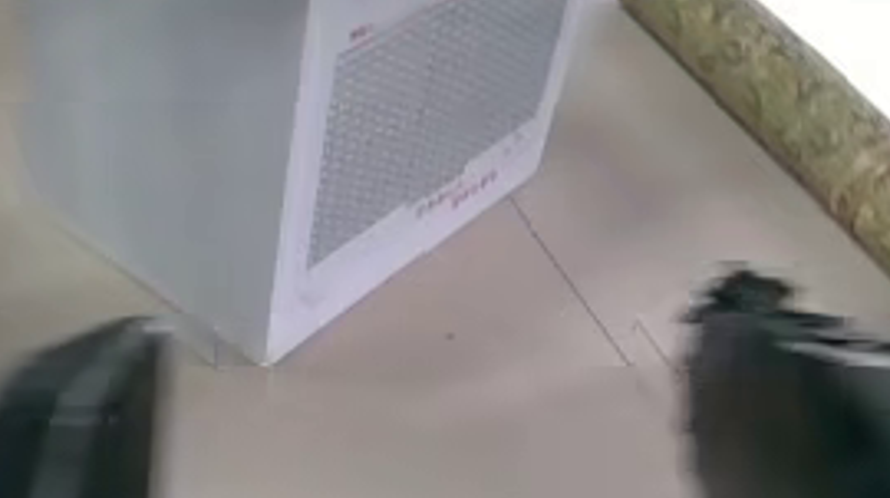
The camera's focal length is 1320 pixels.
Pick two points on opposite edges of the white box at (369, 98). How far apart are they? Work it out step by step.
True size: about 19.3 cm
Opposite edges: (24, 98), (558, 98)
Size in pixels = 558 - 24 = 534 px
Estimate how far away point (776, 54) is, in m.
0.53
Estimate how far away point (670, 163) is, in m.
0.54
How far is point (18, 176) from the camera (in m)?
0.48
